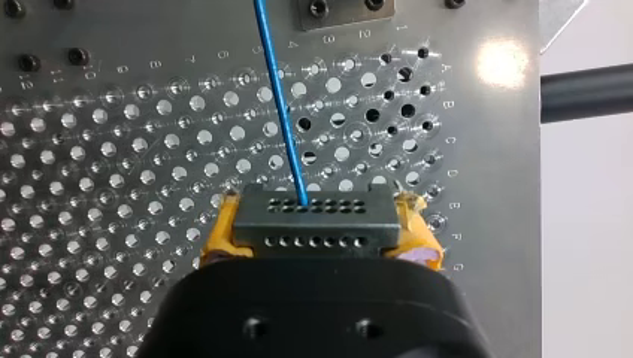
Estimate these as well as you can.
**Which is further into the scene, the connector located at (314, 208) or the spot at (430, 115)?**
It's the spot at (430, 115).

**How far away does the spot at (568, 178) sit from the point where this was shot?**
Around 11.7 in.

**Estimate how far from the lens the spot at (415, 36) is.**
Looks like 9.6 in.

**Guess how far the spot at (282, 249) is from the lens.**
Roughly 4.5 in from the viewpoint.

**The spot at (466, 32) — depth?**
I'd estimate 9.6 in.

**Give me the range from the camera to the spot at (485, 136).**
The spot at (485, 136) sits about 10.1 in away.

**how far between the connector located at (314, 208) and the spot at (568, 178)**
roughly 9.7 in

